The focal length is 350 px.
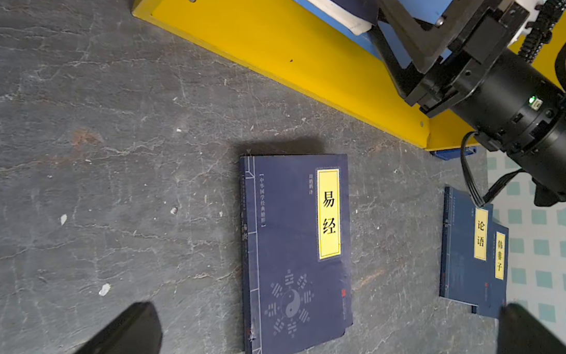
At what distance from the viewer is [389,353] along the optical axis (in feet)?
1.67

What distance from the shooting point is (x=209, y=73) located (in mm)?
357

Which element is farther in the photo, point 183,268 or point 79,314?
point 183,268

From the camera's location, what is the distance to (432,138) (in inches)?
23.40

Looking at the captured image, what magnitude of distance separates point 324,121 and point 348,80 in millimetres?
71

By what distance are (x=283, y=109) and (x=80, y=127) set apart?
20.6 cm

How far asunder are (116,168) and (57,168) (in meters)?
0.04

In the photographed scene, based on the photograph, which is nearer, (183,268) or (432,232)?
(183,268)

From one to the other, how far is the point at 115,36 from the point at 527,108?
0.33 meters

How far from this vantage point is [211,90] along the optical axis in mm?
358

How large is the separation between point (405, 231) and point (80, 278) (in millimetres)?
434

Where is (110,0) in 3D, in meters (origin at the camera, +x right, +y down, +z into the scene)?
(-0.147, -0.144, 0.302)

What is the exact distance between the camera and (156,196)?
1.062 feet

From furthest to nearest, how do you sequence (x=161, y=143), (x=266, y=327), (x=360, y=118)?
(x=360, y=118), (x=266, y=327), (x=161, y=143)

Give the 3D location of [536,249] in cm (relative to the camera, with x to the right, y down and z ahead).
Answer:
(54.7, 14.5, 71.5)

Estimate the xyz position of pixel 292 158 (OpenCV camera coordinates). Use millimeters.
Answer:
(12, -20, 378)

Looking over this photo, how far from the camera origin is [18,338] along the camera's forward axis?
26.9 cm

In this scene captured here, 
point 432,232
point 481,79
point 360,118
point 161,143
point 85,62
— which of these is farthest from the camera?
point 432,232

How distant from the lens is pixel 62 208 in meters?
0.28

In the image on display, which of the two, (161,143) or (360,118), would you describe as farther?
(360,118)

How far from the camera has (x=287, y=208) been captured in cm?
37.6

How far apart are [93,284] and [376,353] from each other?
364 millimetres

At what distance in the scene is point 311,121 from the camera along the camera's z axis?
0.44 metres
